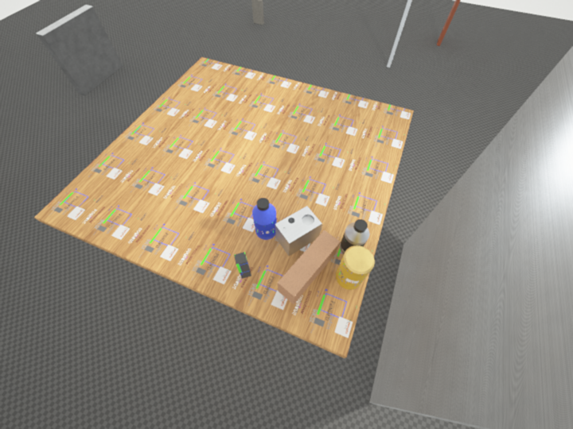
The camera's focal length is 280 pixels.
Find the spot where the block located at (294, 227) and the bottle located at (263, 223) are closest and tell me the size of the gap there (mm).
7

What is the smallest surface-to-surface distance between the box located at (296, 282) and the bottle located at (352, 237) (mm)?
15

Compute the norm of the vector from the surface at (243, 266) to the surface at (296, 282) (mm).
127

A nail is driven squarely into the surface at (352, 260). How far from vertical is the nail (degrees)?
0

